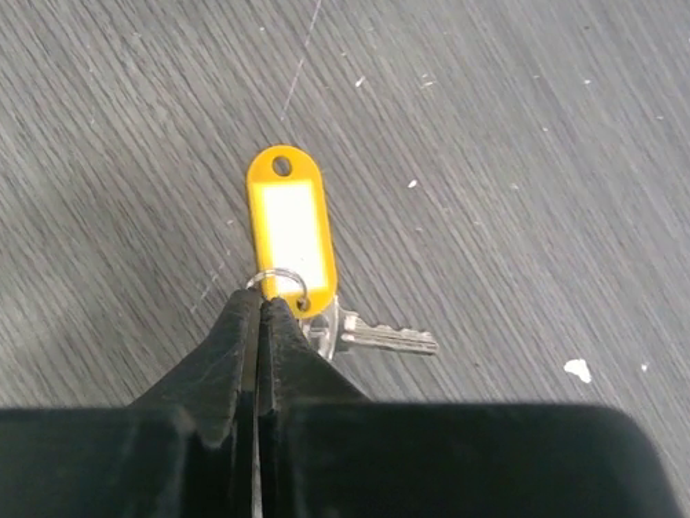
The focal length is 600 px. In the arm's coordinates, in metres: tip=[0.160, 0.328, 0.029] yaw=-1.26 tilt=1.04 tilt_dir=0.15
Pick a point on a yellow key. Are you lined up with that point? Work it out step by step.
Yellow key: at (284, 179)
Spot straight below the gripper: (244, 312)
Error right in the image ~ 0.010 m
Error up in the image ~ 0.037 m
Image right, in the arm's axes = (cos(yaw), sin(yaw)) = (cos(-1.26), sin(-1.26)) = (0.306, -0.952)
Image up, in the arm's axes = (-sin(yaw), cos(yaw)) = (0.952, 0.306)
Move = error right * image right + error up * image up = 0.010 * (0.306, -0.952) + 0.037 * (0.952, 0.306) = (0.038, 0.002) m
New position = tip + move = (0.160, 0.328) + (0.038, 0.002) = (0.198, 0.330) m
Distance to move = sqrt(0.038**2 + 0.002**2) = 0.038 m
Lined up (within 0.02 m)? 0.038 >= 0.02, so no
